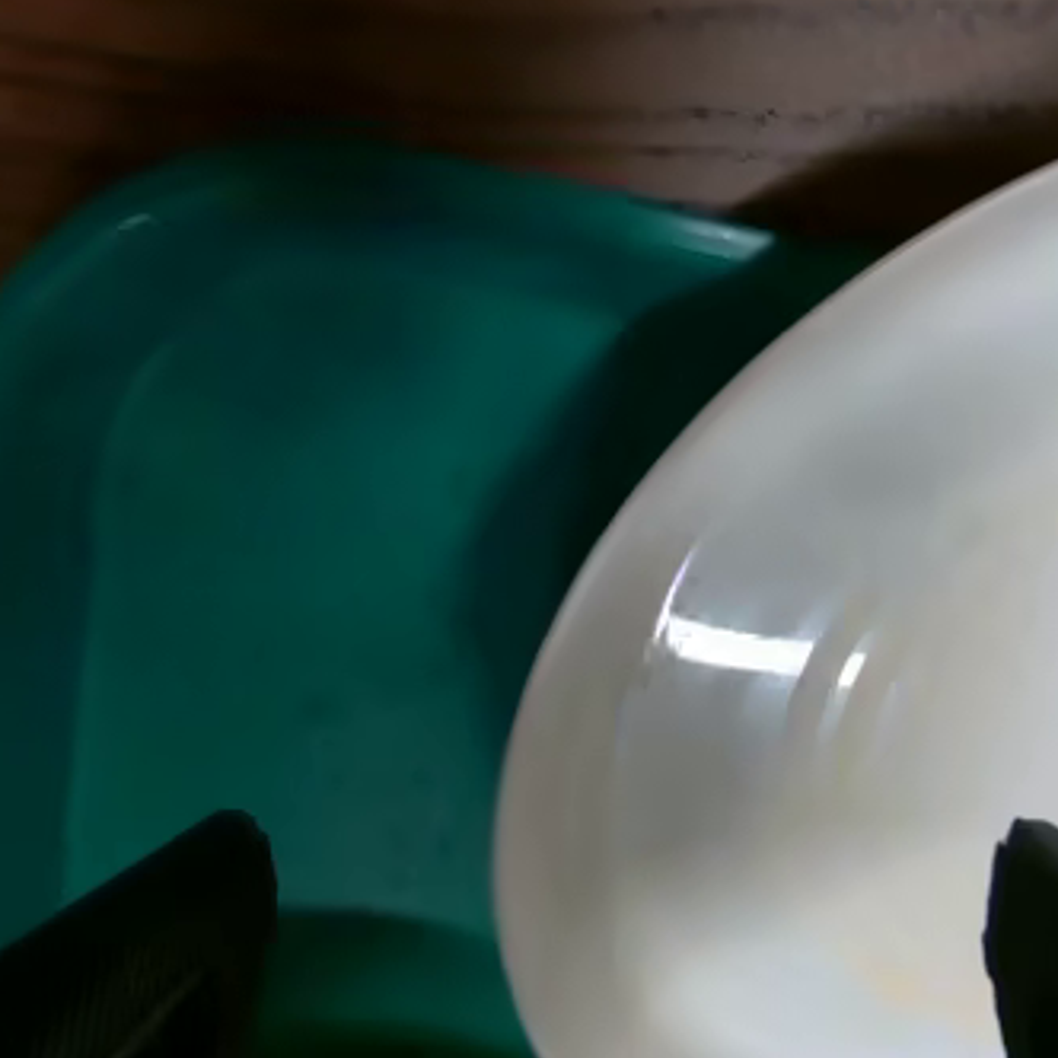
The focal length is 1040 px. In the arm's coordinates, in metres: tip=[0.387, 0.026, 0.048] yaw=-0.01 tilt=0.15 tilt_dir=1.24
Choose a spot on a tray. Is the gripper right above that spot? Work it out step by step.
Tray: at (250, 498)
Spot straight below the gripper: (607, 614)
Error right in the picture ≈ -0.049 m
Error up in the picture ≈ 0.019 m
Picture right, in the arm's axes = (cos(yaw), sin(yaw)) = (cos(-0.01), sin(-0.01)) = (1.000, -0.010)
Picture up, in the arm's axes = (-sin(yaw), cos(yaw)) = (0.010, 1.000)
Move = error right × picture right + error up × picture up = -0.049 × (1.000, -0.010) + 0.019 × (0.010, 1.000) = (-0.049, 0.019) m
Goal = tip + move = (0.387, 0.026) + (-0.049, 0.019) = (0.338, 0.045) m
Distance to move = √((-0.049)² + 0.019²) = 0.053 m
Lined up (within 0.02 m)? 0.053 ≥ 0.02, so no
